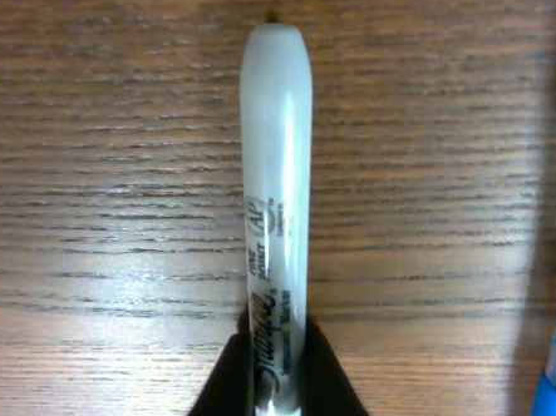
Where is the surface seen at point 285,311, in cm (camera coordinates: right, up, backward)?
(0.1, -1.9, -7.5)

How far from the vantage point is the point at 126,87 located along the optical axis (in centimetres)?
6.9

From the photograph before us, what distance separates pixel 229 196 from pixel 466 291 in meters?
0.052

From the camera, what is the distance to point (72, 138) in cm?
7.4

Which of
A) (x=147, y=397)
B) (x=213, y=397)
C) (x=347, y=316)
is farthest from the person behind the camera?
(x=147, y=397)

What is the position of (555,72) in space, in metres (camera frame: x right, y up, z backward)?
(0.042, 0.021, -0.061)

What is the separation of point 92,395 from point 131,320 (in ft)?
0.117

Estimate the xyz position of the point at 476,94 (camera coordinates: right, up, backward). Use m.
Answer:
(0.031, 0.018, -0.064)

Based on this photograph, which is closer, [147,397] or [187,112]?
[187,112]

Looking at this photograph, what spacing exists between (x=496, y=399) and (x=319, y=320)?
0.051 metres

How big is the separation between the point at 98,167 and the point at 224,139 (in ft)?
0.082

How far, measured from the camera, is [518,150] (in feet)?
0.222

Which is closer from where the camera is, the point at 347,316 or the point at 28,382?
the point at 347,316

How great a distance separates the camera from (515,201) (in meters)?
0.072

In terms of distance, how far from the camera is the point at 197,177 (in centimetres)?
7.6

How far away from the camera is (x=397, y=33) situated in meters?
0.061

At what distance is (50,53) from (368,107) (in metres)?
0.053

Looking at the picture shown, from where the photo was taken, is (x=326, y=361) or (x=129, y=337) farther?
(x=129, y=337)

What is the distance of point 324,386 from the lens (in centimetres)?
6.7

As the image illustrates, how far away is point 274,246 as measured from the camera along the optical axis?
6.9 centimetres

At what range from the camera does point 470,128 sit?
0.218ft

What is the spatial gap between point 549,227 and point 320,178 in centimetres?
4.4

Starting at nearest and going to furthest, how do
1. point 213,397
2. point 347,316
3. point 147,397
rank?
point 213,397 < point 347,316 < point 147,397
